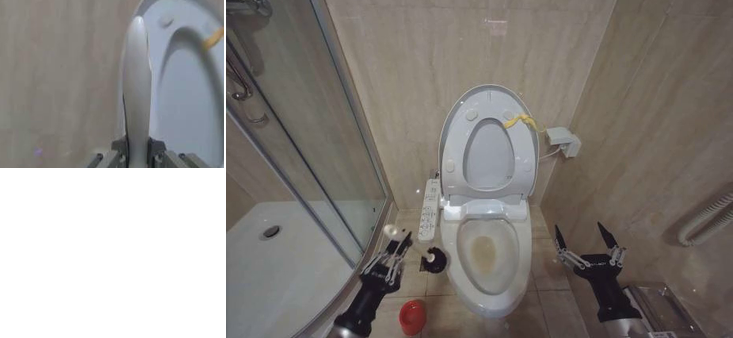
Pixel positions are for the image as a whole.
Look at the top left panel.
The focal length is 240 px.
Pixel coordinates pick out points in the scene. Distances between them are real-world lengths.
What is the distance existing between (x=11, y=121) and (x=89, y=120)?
0.24 m

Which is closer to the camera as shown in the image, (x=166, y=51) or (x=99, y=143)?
(x=166, y=51)

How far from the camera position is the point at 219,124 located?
25.33 inches

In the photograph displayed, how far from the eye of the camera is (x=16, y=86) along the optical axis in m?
0.77

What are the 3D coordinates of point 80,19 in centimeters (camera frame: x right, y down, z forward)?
(-10.7, -16.6, 82.3)

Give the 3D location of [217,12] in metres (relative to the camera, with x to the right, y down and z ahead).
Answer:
(0.308, -0.157, 0.678)

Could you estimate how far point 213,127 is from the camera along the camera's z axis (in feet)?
2.13

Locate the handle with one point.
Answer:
[137, 84]

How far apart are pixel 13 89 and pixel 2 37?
0.418 feet

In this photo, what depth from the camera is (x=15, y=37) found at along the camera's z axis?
77.2 cm

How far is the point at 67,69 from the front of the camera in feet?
2.65

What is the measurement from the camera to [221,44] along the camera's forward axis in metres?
0.63

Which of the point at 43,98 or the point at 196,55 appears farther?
the point at 43,98

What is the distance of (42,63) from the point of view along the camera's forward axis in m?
0.79

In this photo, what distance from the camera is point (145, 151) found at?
192 millimetres

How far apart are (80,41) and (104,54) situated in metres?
0.09

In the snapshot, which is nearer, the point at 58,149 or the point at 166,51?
the point at 166,51

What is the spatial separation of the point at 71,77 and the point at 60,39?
0.10m
